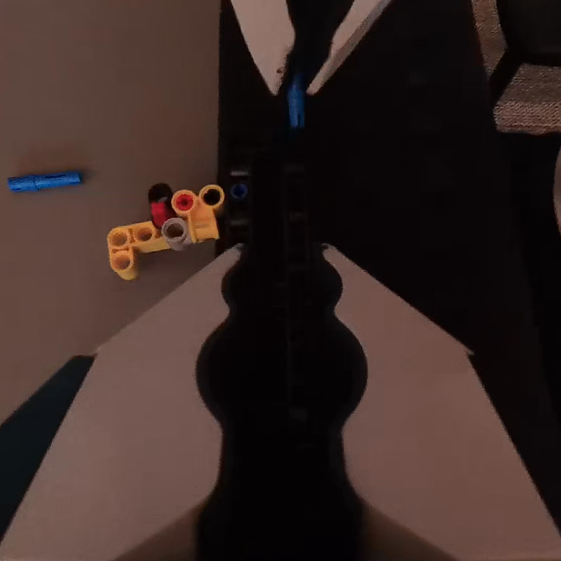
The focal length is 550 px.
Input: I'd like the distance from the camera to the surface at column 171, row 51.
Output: 22.5 centimetres
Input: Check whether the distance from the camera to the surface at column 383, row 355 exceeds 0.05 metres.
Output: yep
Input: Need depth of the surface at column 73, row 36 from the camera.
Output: 22.5 centimetres
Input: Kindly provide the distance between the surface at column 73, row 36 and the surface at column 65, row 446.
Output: 19.7 centimetres
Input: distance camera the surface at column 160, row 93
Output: 21.7 centimetres
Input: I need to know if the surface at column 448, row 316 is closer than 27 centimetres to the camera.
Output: yep
